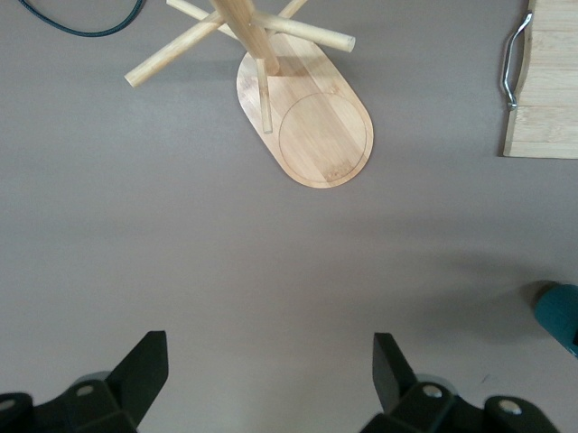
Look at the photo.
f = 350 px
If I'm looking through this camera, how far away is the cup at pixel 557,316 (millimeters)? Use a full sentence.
Looking through the camera, the cup at pixel 557,316 is about 469 mm away.
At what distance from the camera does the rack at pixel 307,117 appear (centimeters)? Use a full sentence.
The range from the camera to the rack at pixel 307,117 is 47.4 cm.
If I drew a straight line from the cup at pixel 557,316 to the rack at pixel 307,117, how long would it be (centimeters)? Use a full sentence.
The cup at pixel 557,316 and the rack at pixel 307,117 sit about 43.2 cm from each other.
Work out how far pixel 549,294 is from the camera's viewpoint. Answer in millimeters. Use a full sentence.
Pixel 549,294 sits 500 mm from the camera.
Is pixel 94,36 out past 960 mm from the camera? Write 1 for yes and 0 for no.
0
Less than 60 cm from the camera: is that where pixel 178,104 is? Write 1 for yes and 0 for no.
1
